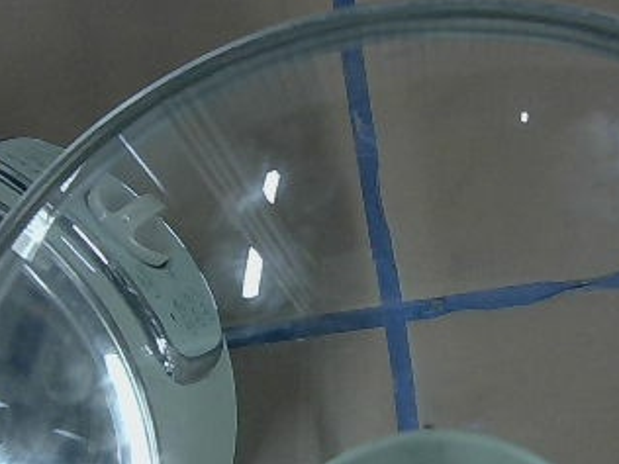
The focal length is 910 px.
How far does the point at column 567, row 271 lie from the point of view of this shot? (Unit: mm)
About 418 mm.

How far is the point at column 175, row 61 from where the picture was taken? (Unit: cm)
Maybe 43.3 cm.

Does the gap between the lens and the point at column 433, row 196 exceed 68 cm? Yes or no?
No

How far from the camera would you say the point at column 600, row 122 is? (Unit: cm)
Roughly 41.1 cm.

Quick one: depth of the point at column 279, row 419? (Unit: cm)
43.8 cm.

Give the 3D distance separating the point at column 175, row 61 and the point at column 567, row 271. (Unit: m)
About 0.207 m.

